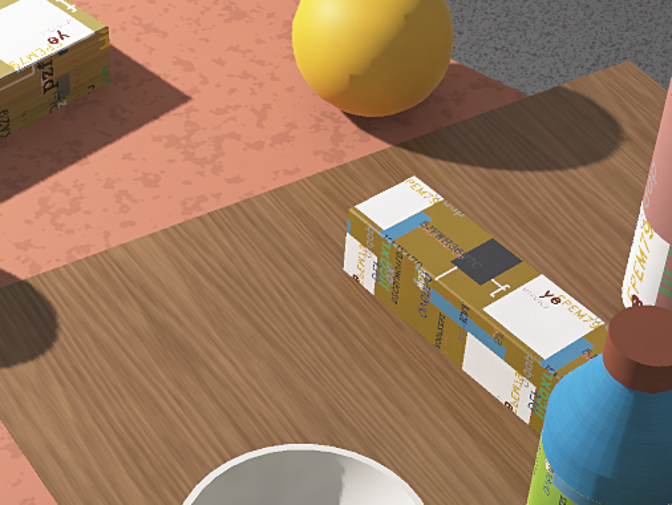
1. Measure the straight-line distance from the spot at pixel 438,52 to the bottle near 614,484. Answer in meters. Number only.
0.326
2. distance camera the spot at pixel 56,51
Answer in meters. Number only.
0.869
3. Find the distance between the bottle near 614,484 and the camera. Answer in meters. Number only.
0.600
4. does the camera sit more than 1 m from the spot at pixel 569,20
Yes or no?
Yes.
5. Find the distance between the spot at pixel 553,116 and the camera. Answer in meters. Number only.
0.913
